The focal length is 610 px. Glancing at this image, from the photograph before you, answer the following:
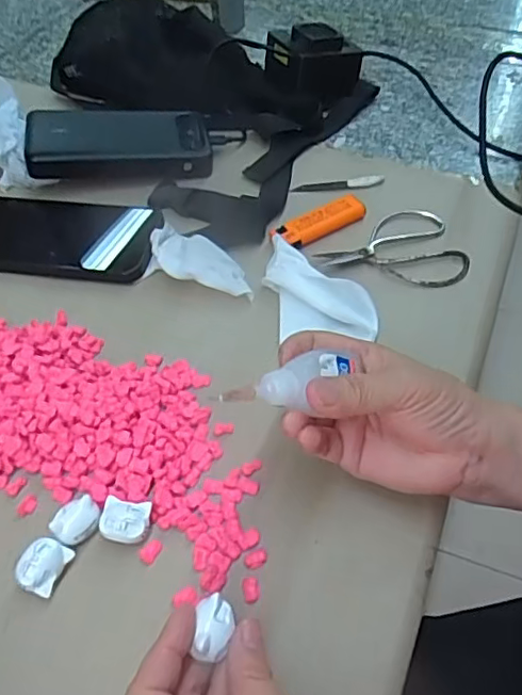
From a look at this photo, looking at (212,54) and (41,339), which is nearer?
(41,339)

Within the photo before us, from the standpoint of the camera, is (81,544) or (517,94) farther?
(517,94)

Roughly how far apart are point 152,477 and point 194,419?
0.045 metres

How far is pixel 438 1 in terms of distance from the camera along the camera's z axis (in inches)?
30.68

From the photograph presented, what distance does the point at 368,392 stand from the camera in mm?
291

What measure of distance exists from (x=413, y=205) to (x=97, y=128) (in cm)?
28.1

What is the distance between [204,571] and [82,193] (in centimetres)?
35.8

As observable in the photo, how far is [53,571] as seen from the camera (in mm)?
318

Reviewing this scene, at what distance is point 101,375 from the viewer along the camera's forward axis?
40.4cm

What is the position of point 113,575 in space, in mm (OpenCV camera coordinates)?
(-77, 118, 325)

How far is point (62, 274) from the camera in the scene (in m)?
0.465

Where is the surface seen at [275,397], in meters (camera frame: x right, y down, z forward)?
(0.007, 0.023, 0.285)

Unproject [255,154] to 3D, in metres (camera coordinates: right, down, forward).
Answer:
(-0.005, -0.179, 0.556)

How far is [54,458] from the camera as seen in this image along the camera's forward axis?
1.191 ft

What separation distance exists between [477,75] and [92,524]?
589mm

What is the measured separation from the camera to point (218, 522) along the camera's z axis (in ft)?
1.107

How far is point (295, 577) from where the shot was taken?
1.065 ft

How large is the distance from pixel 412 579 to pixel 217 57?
48.3cm

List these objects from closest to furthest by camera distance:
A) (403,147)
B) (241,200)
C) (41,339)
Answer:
(41,339), (241,200), (403,147)

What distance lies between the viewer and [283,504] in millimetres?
345

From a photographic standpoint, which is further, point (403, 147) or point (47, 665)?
point (403, 147)

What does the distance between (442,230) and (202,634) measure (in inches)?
13.71

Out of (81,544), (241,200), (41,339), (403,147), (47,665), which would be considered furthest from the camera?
(403,147)
